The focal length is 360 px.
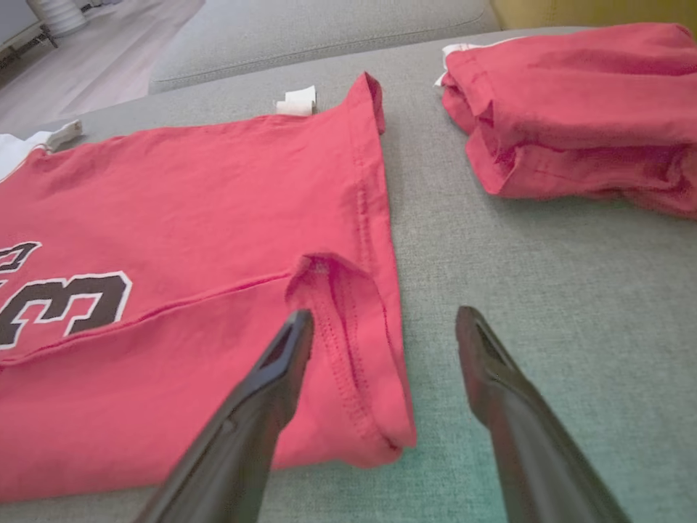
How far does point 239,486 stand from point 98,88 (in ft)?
7.012

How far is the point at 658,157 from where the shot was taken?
5.87 inches

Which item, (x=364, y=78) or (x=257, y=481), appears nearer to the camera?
(x=257, y=481)

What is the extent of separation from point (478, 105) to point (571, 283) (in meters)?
0.097

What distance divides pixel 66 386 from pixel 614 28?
35.9 cm

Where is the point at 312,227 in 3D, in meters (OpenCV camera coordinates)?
(-0.018, -0.017, 0.191)

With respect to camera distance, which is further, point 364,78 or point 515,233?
point 364,78

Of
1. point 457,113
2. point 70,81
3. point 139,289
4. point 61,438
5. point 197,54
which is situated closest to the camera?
point 61,438

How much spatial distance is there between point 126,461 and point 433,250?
15.5cm

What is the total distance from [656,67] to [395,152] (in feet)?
0.501

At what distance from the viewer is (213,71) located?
55.4 cm

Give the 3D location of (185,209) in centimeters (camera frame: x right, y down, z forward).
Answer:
(-9.7, -3.1, 22.5)

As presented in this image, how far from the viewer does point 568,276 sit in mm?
153

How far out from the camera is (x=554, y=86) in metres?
0.179

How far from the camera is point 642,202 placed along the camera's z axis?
0.163 meters

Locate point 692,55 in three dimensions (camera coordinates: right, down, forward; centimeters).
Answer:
(19.3, -11.7, 18.6)

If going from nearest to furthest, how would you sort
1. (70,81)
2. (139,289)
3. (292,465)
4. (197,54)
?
(292,465) → (139,289) → (197,54) → (70,81)

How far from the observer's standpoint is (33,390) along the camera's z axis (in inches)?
6.61

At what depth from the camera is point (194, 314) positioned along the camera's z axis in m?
0.169

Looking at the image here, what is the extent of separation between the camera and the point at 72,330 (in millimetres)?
183

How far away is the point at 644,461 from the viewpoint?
4.19 inches

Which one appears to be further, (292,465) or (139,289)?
(139,289)

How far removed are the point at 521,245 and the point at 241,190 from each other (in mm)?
162
